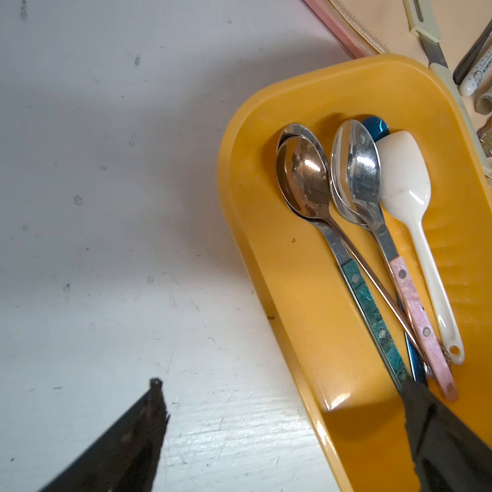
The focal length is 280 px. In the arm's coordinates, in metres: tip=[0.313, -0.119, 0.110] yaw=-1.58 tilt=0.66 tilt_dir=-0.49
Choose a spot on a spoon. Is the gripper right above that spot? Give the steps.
Spoon: pixel (353, 156)
Where the gripper would land: (234, 334)
Error right in the image ≈ 0.073 m
Error up in the image ≈ 0.114 m
Image right, in the arm's axes = (cos(yaw), sin(yaw)) = (cos(-1.58), sin(-1.58)) = (-0.009, -1.000)
Image up, in the arm's axes = (-sin(yaw), cos(yaw)) = (1.000, -0.009)
Move = error right × image right + error up × image up = 0.073 × (-0.009, -1.000) + 0.114 × (1.000, -0.009) = (0.113, -0.074) m
New position = tip + move = (0.313, -0.119) + (0.113, -0.074) = (0.426, -0.193) m
Distance to move = √(0.113² + (-0.074)²) = 0.135 m
Lined up (within 0.02 m)? 0.135 ≥ 0.02, so no
